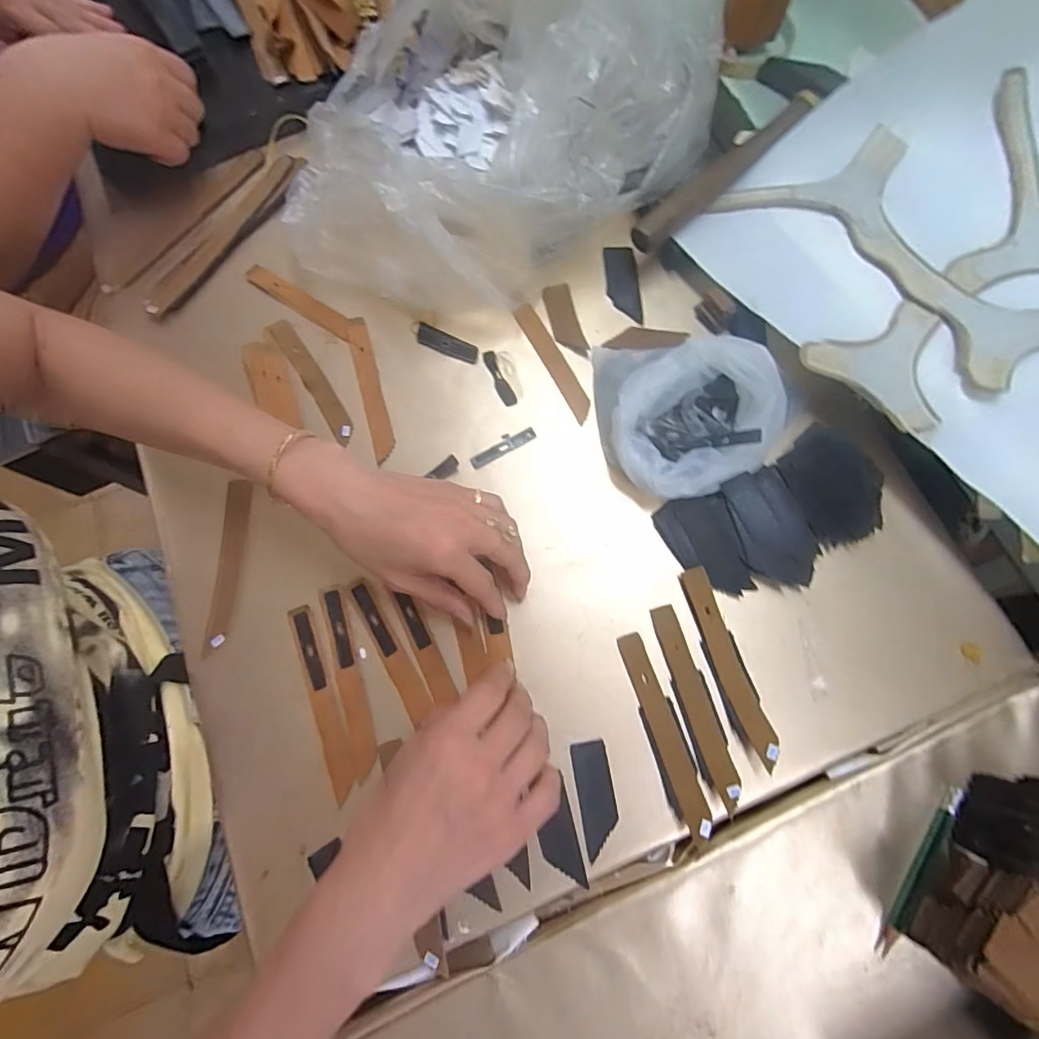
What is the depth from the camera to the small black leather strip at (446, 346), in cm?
40.8
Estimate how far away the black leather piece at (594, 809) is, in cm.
31.9
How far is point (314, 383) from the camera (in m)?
0.40
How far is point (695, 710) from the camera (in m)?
0.32
